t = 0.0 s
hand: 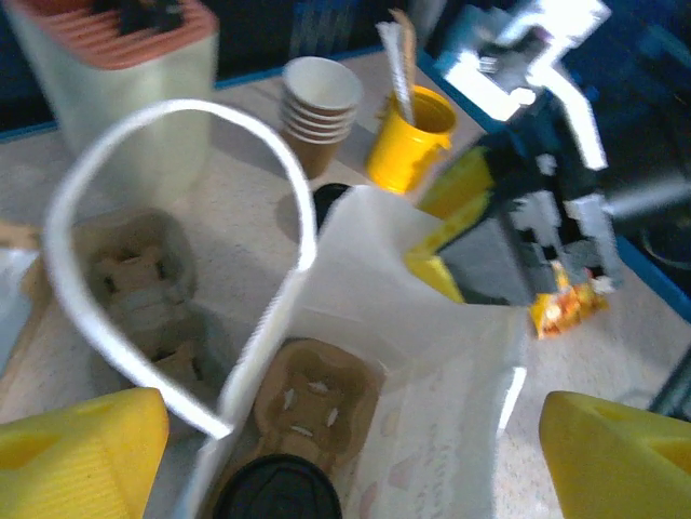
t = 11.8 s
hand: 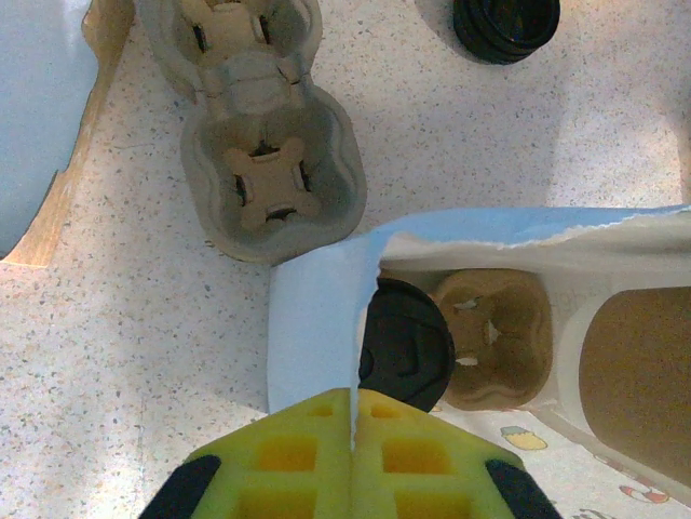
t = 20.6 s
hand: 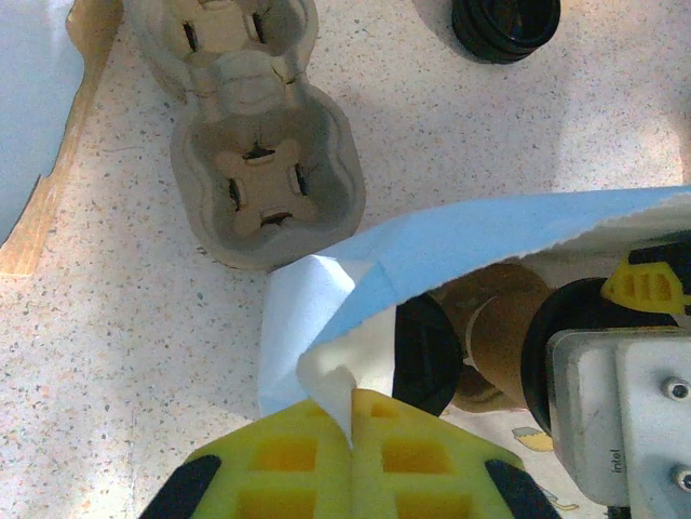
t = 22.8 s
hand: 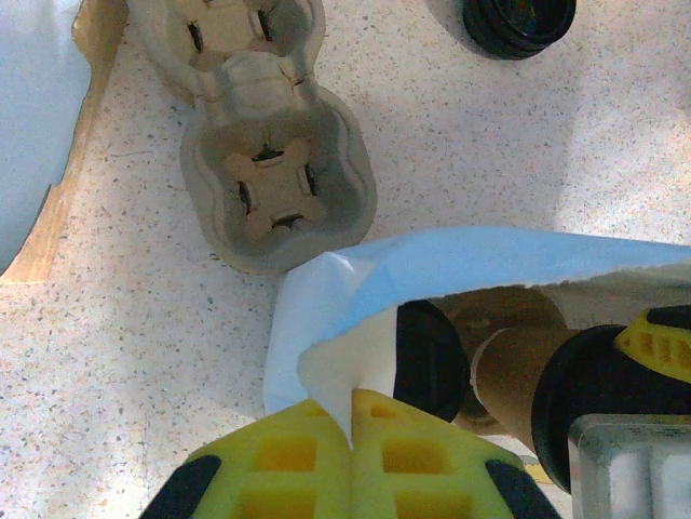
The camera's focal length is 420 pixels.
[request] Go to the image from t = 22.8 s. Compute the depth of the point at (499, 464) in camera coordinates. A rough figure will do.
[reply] 6 cm.
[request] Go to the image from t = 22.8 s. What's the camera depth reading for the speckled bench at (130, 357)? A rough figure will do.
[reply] Approximately 29 cm.
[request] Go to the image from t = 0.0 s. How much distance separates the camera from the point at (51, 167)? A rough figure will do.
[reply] Roughly 49 cm.
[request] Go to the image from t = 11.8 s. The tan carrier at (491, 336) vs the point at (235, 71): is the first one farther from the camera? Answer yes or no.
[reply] Yes.
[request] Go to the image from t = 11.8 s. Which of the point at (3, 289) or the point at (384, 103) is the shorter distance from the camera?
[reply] Closer: the point at (3, 289)
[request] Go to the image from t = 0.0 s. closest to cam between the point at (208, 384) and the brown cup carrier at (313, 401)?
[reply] The point at (208, 384) is in front.
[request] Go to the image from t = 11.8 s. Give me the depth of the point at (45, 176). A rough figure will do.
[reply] Its depth is about 29 cm.
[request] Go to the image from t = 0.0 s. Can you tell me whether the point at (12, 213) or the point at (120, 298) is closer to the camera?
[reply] The point at (120, 298) is closest.
